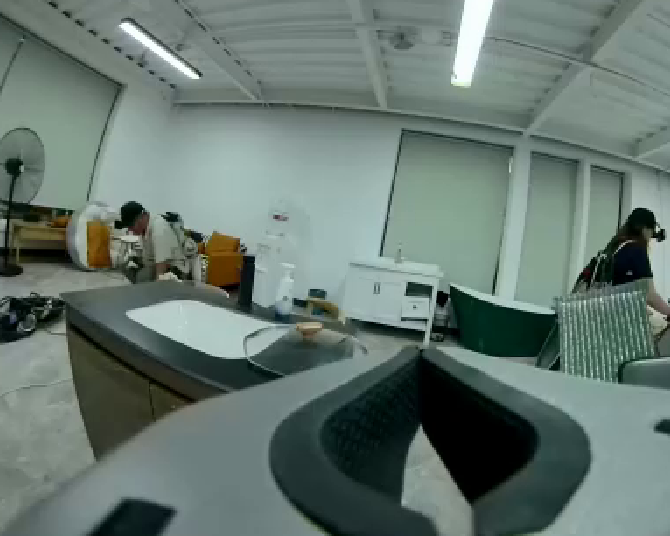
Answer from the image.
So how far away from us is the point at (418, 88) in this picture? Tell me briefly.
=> Looks like 2.61 meters.
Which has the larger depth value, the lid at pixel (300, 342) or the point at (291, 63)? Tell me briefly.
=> The farther one is the point at (291, 63).
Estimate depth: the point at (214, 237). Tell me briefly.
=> Depth: 3.73 meters.
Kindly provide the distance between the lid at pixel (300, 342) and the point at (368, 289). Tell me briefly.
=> About 2.21 meters apart.
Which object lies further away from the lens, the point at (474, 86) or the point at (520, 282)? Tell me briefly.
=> The point at (520, 282) is farther.
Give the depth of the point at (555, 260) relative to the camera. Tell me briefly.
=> Its depth is about 2.77 meters.
